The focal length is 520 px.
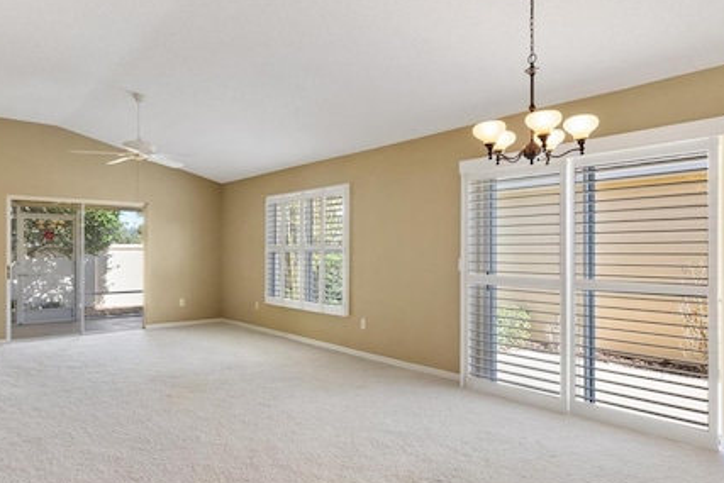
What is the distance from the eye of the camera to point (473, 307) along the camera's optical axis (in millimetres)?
4950

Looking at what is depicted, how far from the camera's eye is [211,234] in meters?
9.07

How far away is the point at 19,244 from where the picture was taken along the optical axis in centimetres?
773

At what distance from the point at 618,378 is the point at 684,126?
1916 millimetres

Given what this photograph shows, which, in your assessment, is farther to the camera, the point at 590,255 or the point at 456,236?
the point at 456,236

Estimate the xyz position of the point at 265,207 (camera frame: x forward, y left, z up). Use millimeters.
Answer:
(8072, 1510, 522)

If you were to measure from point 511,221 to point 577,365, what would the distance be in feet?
4.40

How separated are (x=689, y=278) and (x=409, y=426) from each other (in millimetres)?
2223

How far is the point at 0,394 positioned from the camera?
457 centimetres

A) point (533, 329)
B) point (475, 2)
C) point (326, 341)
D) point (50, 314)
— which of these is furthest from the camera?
point (50, 314)

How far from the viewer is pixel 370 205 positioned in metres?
6.19

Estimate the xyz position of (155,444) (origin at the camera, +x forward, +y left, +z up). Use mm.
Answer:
(3411, 1386, -1365)

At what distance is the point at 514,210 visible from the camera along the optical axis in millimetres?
4635

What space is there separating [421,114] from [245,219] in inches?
174

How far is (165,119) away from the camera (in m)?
6.29

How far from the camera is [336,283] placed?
6.70 meters

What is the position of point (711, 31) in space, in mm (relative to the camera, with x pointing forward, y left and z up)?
(3174, -2100, 1261)

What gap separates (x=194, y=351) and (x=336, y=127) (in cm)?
331

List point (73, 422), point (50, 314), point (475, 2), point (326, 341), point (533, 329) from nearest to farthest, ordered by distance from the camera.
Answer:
point (475, 2)
point (73, 422)
point (533, 329)
point (326, 341)
point (50, 314)

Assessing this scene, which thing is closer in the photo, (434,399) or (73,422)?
(73,422)

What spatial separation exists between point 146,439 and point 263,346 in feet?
11.0

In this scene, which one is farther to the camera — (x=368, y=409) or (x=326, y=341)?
(x=326, y=341)

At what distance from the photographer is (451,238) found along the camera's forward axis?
520 centimetres
